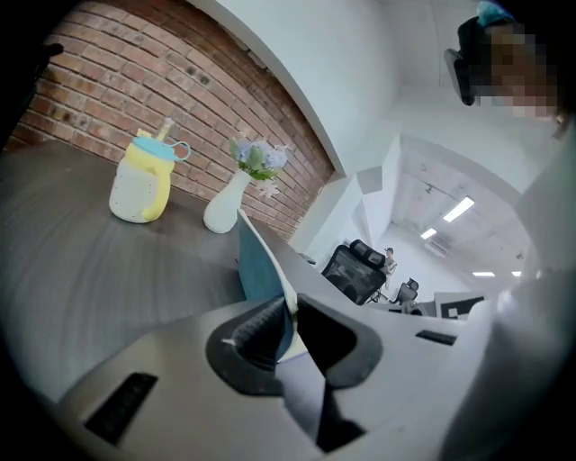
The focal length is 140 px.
- extra camera distance pixel (198, 138) compared to pixel (177, 235) (m): 0.176
- pixel (355, 256) depth from viewpoint (m): 1.216
- d(pixel (409, 230), the white vase at (223, 206)) (m): 6.380
- the white vase at (223, 206) depth (m): 0.378
- pixel (409, 252) to pixel (198, 138) dist (m): 6.248
- less depth (pixel (409, 230) vs pixel (344, 116)): pixel (344, 116)
